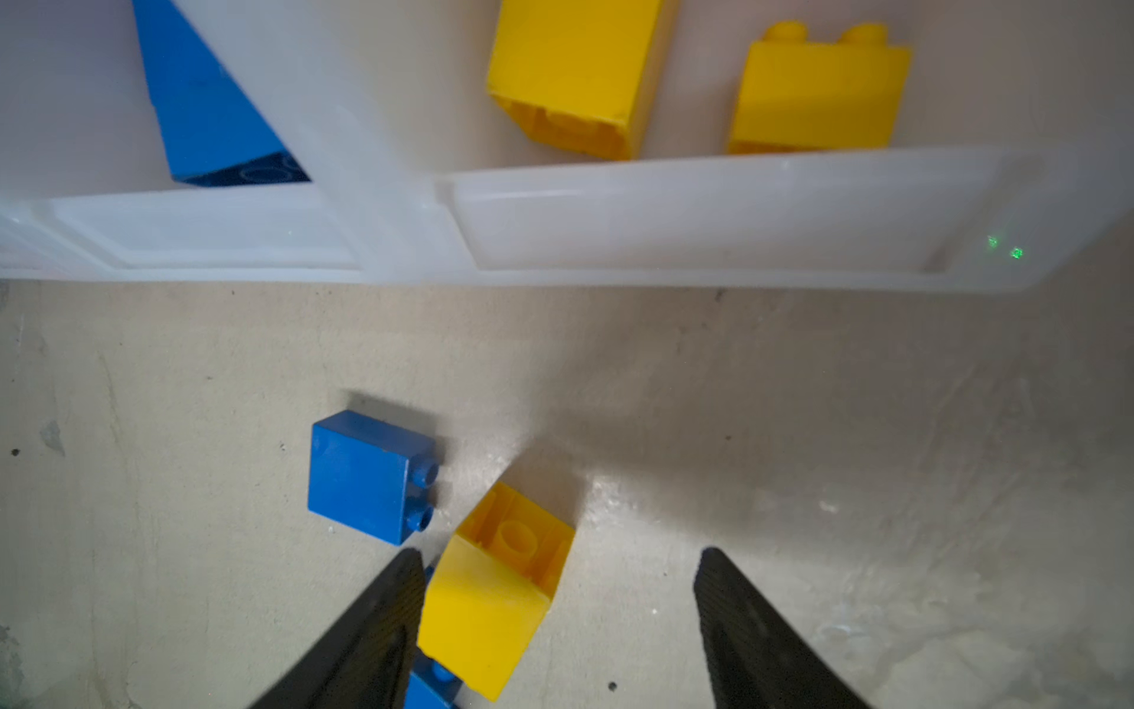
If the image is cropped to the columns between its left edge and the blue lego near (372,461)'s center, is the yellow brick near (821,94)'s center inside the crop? No.
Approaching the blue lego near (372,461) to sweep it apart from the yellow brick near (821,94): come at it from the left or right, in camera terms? Right.
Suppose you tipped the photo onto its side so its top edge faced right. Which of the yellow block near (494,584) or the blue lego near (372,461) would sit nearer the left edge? The yellow block.
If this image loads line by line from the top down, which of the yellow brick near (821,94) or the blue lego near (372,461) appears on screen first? The yellow brick.
